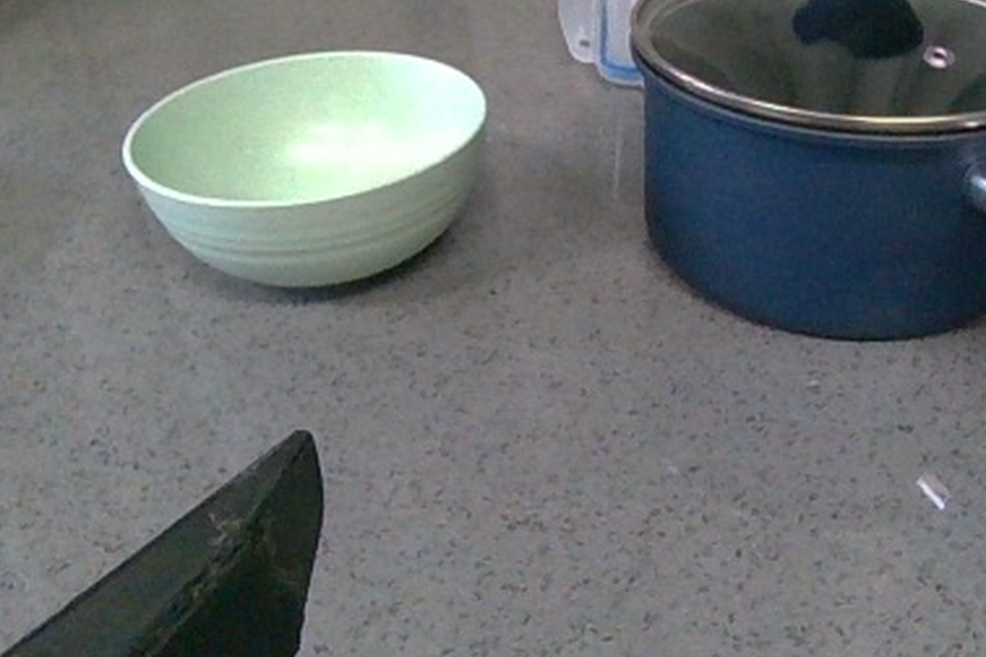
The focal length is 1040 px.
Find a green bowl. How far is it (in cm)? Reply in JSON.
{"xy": [303, 170], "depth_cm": 45.2}
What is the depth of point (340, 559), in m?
0.29
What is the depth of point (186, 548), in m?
0.08
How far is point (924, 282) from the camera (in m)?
0.35
